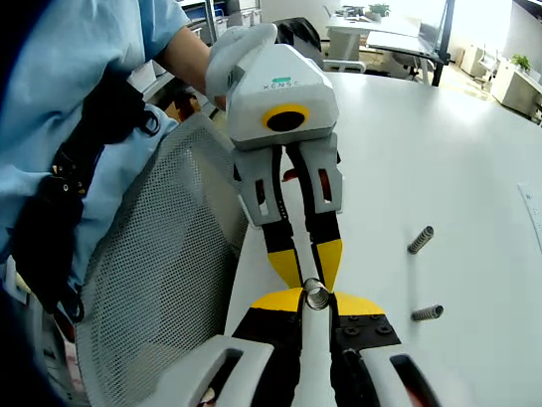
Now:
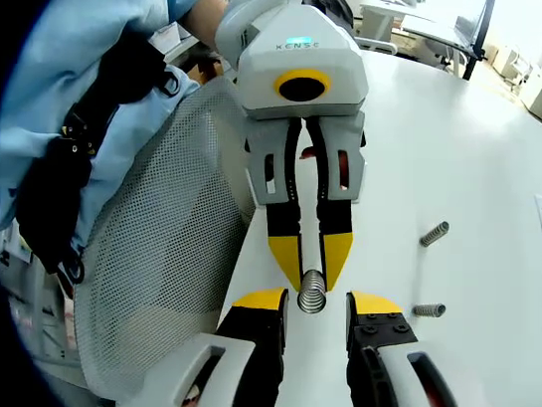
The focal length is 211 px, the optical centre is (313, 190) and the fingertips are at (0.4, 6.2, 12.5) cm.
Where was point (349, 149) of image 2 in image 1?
[327, 167]
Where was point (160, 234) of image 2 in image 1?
[154, 269]
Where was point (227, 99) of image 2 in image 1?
[205, 134]
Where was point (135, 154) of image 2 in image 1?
[123, 194]
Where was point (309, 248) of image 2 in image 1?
[304, 259]
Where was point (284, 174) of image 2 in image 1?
[274, 196]
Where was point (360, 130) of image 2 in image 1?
[335, 150]
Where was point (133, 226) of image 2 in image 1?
[128, 264]
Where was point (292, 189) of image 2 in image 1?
[283, 208]
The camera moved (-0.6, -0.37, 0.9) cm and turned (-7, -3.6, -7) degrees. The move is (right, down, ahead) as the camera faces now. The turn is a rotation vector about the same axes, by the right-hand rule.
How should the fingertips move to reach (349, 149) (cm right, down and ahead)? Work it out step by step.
Match in image 1: (327, 167)
Lens distortion: too large to triangulate
Estimated depth ≈ 13.7 cm
Right of the camera = (x - centre x) · depth / focal length = (349 - 313) · 13.7 / 211 = 2.3 cm
Down from the camera = (y - centre y) · depth / focal length = (149 - 190) · 13.7 / 211 = -2.7 cm
Offset = (right, down, depth) - fingertips = (2.3, -2.7, 13.7) - (0.4, 6.2, 12.5) = (1.9, -8.9, 1.2) cm
Between the fingers? no
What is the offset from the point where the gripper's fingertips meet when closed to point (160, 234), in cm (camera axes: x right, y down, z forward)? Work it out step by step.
Match in image 1: (154, 269)
Lens distortion: too large to triangulate
Estimated depth ≈ 19.9 cm
Right of the camera ≈ -18.1 cm
Down from the camera ≈ 5.2 cm
Offset = (right, down, depth) - fingertips = (-18.1, 5.2, 19.9) - (0.4, 6.2, 12.5) = (-18.5, -1.0, 7.4) cm
Between the fingers? no
